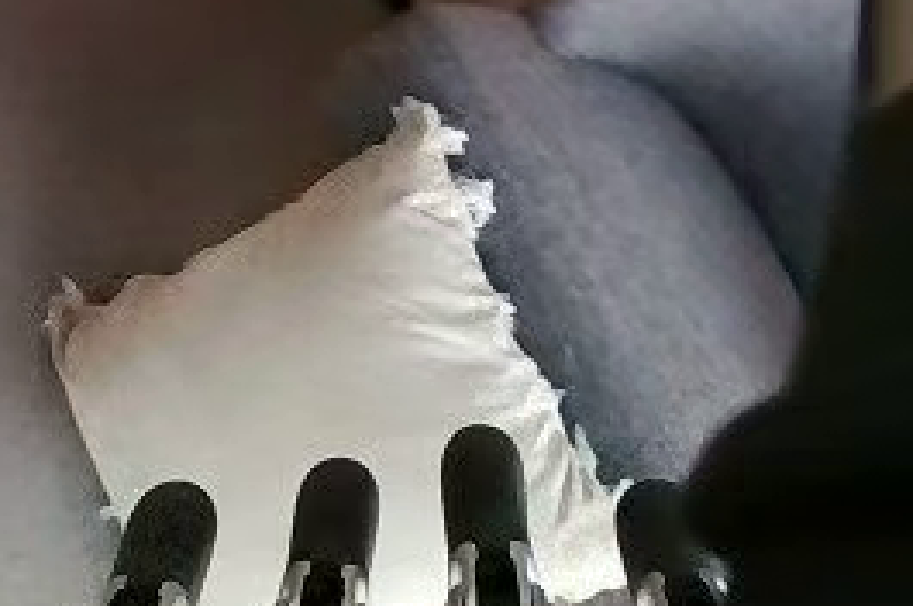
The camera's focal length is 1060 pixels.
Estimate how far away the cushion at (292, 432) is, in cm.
79.8
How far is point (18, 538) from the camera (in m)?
0.775
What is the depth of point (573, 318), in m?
0.822
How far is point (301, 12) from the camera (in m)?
1.410
